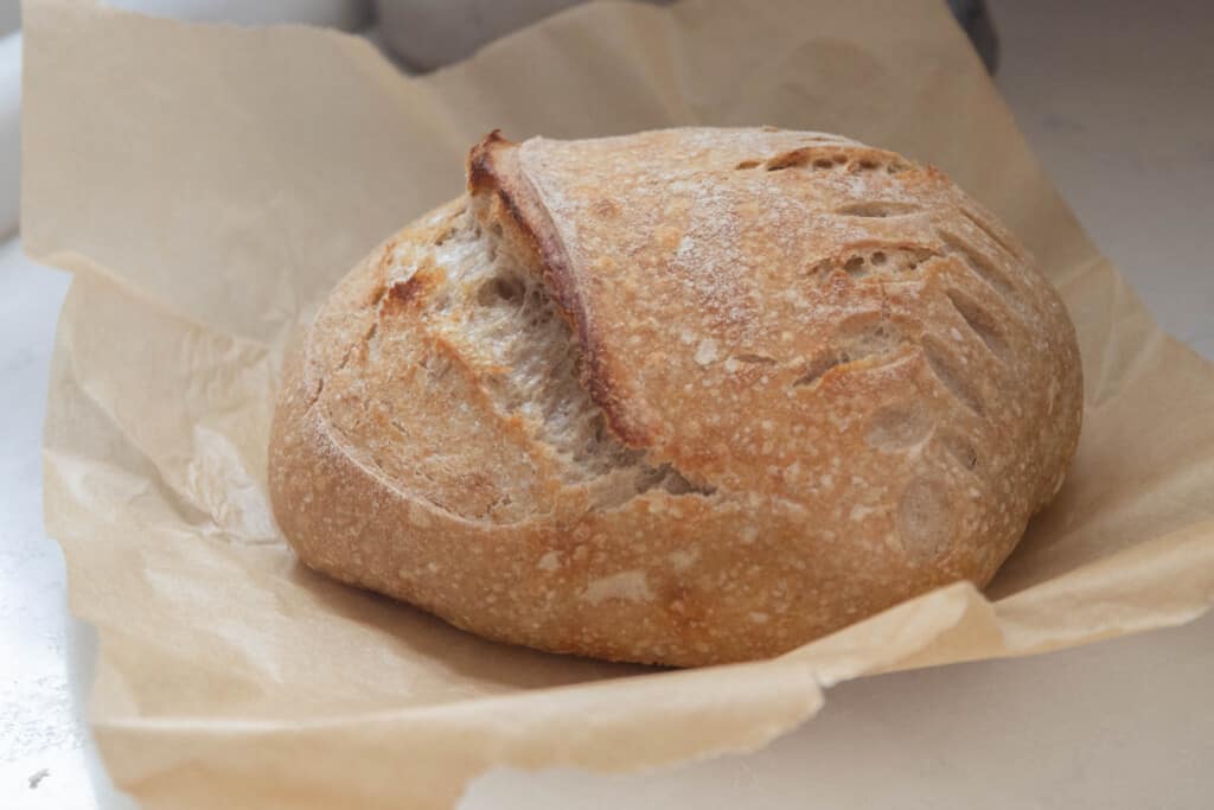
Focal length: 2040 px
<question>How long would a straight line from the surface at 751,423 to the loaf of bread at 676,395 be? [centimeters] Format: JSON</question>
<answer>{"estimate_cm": 2.1}</answer>
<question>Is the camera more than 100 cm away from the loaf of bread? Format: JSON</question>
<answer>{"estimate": false}</answer>
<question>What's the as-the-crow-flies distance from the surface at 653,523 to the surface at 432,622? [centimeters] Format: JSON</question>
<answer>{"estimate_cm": 8.3}</answer>
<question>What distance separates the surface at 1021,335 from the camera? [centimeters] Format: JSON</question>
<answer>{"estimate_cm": 57.1}</answer>
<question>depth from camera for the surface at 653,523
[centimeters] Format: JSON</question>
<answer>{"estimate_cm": 54.2}</answer>
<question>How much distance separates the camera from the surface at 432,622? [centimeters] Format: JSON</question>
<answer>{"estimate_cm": 58.7}</answer>
